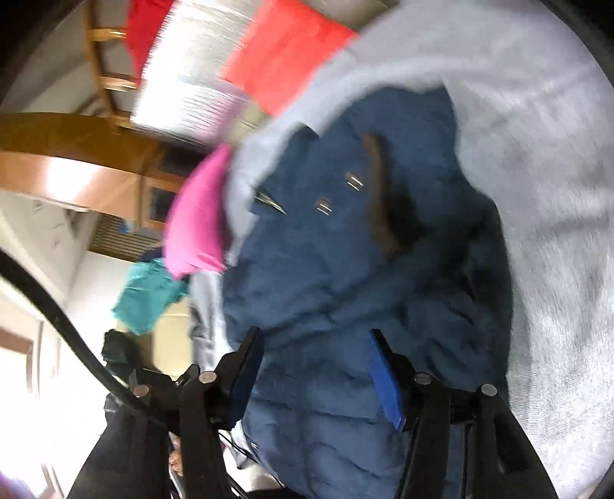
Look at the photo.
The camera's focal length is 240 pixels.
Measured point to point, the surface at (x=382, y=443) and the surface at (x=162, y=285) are 1025 millimetres apart.
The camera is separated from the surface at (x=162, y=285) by 885 millimetres.
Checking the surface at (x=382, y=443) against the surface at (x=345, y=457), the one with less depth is the surface at (x=382, y=443).
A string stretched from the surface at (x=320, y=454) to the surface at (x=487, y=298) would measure 216 millimetres.
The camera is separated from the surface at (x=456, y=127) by 134 millimetres.
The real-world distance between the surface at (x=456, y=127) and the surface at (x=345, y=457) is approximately 298 millimetres.
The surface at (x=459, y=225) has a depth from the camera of 121 millimetres.
